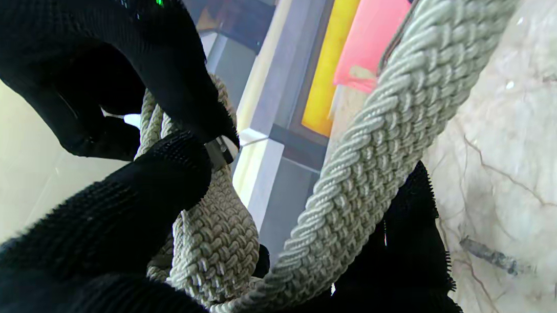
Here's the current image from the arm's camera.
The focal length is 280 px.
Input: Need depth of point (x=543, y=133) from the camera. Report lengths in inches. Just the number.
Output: 6.0
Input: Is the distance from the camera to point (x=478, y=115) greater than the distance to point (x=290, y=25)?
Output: no
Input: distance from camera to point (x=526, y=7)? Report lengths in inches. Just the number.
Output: 7.5
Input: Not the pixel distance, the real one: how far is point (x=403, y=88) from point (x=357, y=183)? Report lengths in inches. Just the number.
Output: 1.1
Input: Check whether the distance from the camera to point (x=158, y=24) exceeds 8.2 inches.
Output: no
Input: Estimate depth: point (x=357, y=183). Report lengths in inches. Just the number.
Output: 2.9
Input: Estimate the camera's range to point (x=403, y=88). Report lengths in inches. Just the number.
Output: 2.8
